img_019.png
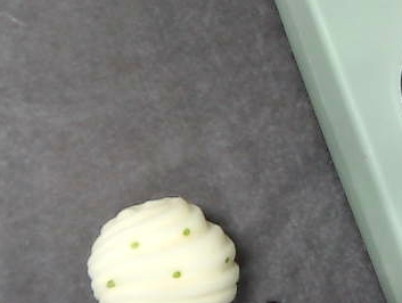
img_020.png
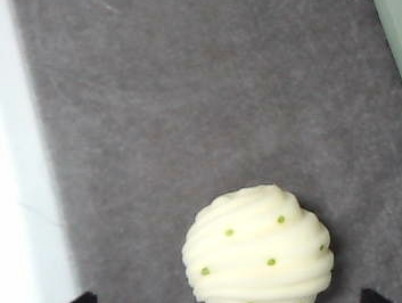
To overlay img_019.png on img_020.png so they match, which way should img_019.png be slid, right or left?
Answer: Right
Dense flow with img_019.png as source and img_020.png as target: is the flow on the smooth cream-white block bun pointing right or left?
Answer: Right
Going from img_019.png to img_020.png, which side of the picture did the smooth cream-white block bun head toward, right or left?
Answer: Right
